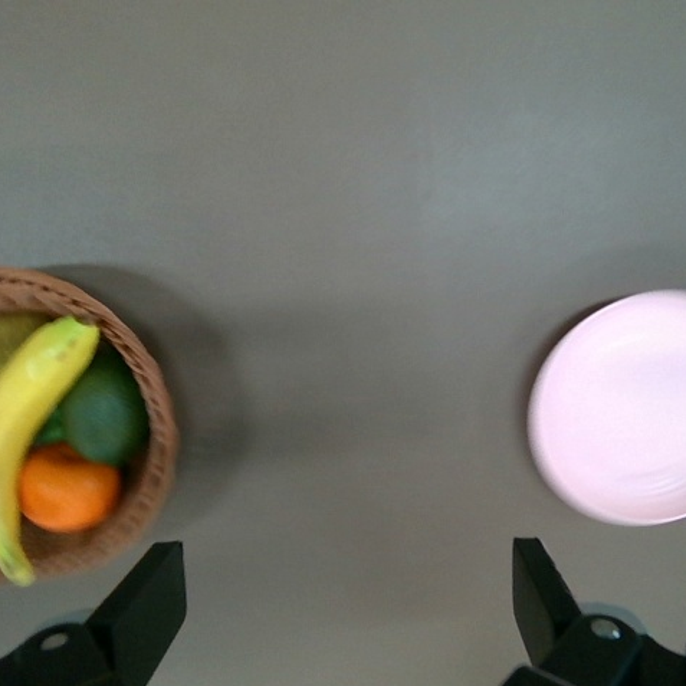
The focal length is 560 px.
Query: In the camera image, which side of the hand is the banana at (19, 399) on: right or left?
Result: Left
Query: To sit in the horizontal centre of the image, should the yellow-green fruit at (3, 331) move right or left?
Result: Right
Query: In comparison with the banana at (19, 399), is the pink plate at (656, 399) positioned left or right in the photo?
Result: Right
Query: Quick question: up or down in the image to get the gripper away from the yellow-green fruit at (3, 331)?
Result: Down
